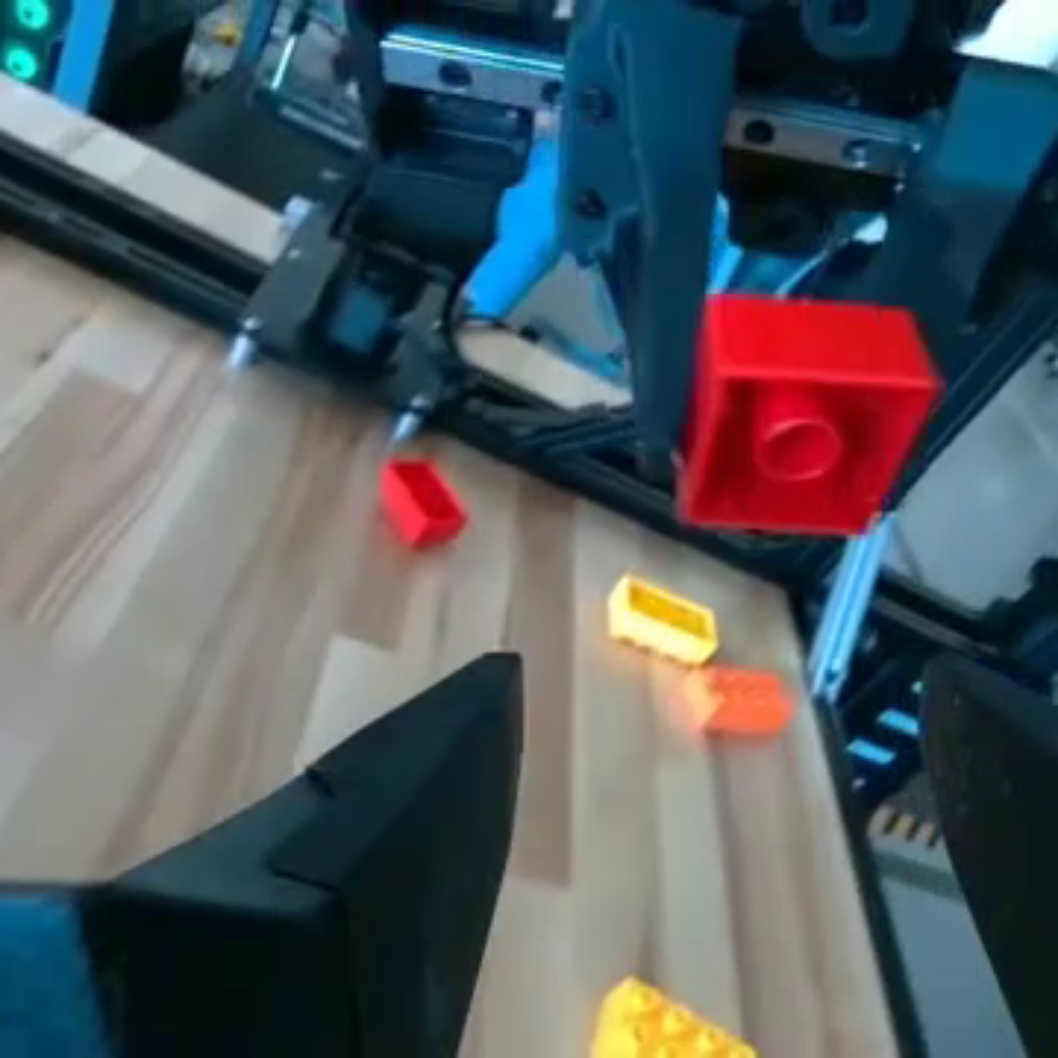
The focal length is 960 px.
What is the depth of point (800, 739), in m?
0.604
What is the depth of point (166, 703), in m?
0.383
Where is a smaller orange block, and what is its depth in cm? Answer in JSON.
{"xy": [736, 700], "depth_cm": 56.3}
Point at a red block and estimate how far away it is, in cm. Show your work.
Location: (427, 515)
Opposite edges: (399, 459), (440, 541)
Size in the image = sqrt((440 - 399)^2 + (541 - 459)^2) = 92 px
Real size: about 5.4 cm
Distance = focal length * real size / size in the image = 960 * 5.4 / 92 = 56.3 cm
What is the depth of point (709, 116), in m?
0.179
